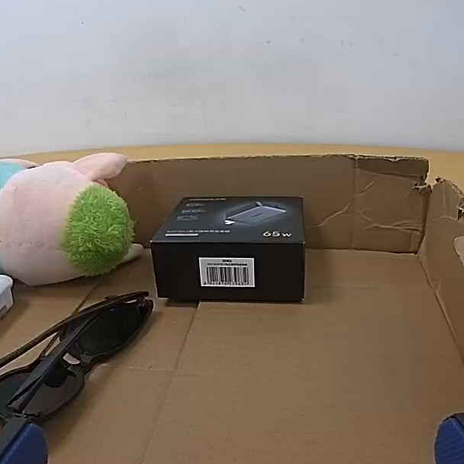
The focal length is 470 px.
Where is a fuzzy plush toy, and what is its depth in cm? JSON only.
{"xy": [49, 223], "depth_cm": 29.8}
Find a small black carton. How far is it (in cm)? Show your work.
Position in the image: (219, 246)
Endpoints: (152, 249), (304, 249)
Span in the image = 304 - 152 = 152 px
Actual span ≈ 9.8 cm
Distance from the camera = focal length * actual span / span in the image = 470 * 9.8 / 152 = 30.3 cm
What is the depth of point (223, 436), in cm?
20.8
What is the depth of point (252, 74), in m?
0.771
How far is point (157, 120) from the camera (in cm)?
82.8
